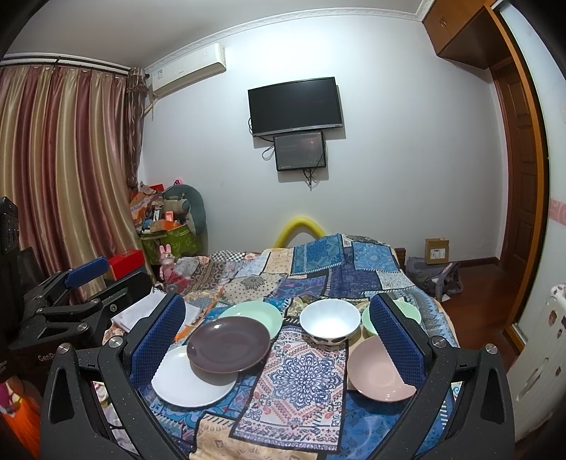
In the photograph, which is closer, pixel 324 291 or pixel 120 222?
pixel 324 291

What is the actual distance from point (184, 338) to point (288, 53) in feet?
6.993

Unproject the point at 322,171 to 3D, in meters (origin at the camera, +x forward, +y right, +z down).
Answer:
(1.690, 0.371, -0.516)

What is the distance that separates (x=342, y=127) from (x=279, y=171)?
639 mm

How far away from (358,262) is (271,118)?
1322mm

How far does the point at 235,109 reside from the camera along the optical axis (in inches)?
67.09

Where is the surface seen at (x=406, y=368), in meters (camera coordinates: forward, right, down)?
(0.070, 0.056, 0.058)

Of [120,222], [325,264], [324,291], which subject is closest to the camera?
[324,291]

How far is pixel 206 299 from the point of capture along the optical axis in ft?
3.191

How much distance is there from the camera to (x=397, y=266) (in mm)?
832

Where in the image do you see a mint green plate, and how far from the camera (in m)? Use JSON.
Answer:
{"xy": [253, 312], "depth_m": 0.601}

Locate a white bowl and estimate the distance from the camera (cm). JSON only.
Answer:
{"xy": [329, 319], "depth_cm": 52.1}

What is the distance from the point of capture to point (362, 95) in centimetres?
141.7

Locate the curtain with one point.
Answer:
(63, 169)

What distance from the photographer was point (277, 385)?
34.5 cm

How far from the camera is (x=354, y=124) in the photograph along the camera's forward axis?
151.4 centimetres

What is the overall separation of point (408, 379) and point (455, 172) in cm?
208.8

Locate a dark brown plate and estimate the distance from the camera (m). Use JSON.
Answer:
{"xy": [227, 344], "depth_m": 0.454}

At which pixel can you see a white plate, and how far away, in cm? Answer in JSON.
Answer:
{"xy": [191, 380], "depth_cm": 36.5}

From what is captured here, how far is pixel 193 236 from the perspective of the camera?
6.474 feet

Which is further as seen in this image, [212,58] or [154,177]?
[154,177]

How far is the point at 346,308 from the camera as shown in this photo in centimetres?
51.4

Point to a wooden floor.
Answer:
(485, 280)
